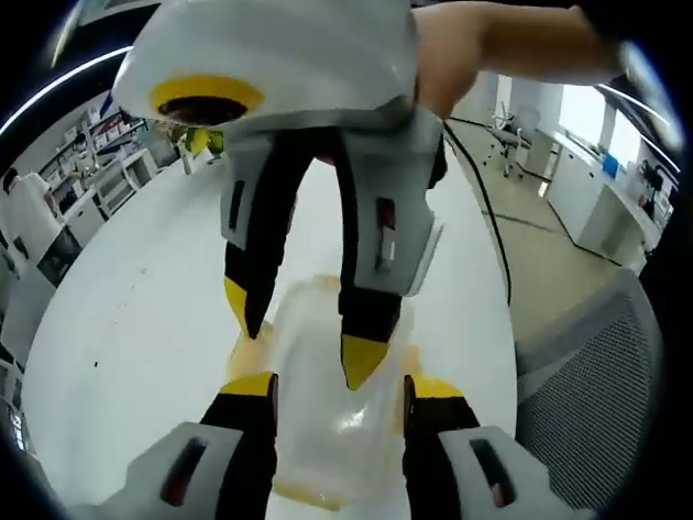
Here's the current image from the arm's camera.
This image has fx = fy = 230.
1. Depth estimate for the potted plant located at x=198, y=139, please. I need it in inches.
14.6 inches
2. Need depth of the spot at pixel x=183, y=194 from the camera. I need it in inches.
21.0 inches
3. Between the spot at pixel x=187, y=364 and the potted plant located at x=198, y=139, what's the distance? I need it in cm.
43.2 centimeters
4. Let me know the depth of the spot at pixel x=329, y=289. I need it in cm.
28.6 centimeters
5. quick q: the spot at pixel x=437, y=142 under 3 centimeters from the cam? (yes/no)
no
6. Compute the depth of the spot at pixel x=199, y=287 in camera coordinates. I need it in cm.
29.6 centimeters
